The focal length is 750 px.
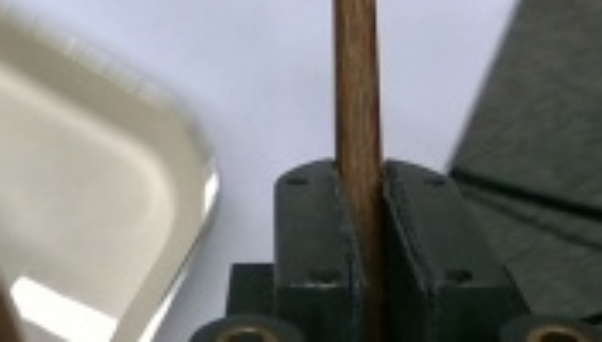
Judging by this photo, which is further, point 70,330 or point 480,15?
point 480,15

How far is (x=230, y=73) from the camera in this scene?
0.21 m

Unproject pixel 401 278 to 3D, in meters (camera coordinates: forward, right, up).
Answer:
(0.088, 0.012, -0.013)

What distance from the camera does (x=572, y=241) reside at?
0.96 meters

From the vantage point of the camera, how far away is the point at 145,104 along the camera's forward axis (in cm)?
18.8

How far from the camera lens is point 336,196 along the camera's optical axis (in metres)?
0.10

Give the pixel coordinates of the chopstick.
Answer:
[357, 25]

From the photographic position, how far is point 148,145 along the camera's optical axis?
7.65 inches

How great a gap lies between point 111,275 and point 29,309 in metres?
0.02

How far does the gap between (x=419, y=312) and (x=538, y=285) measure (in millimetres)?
904

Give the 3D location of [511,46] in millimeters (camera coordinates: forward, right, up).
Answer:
(1058, 298, 177)

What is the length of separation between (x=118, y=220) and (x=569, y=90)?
975 mm

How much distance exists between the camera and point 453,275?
81 millimetres

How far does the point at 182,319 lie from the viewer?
0.605 ft

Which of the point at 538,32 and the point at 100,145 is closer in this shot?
the point at 100,145

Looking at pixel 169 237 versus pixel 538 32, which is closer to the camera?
pixel 169 237

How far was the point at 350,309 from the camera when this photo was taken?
7.9cm

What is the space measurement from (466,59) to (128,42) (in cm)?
10.7
